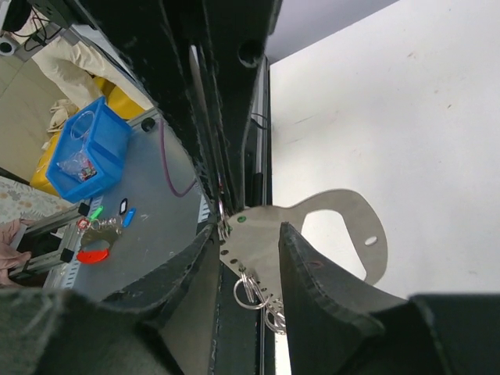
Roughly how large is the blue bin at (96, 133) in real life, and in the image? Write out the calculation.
Real size ≈ 24.2 cm
Opposite edges: (50, 181), (128, 125)
Size in the image = √((128 - 50)² + (181 - 125)²) = 96 px
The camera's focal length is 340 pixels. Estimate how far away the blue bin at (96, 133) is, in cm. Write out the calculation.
Distance = focal length × real size / size in the image = 340 × 24.2 / 96 = 85.7 cm
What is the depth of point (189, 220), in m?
0.616
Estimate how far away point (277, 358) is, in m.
0.401
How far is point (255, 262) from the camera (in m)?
0.182
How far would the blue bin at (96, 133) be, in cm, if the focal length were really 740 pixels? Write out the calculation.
Distance = focal length × real size / size in the image = 740 × 24.2 / 96 = 186.5 cm
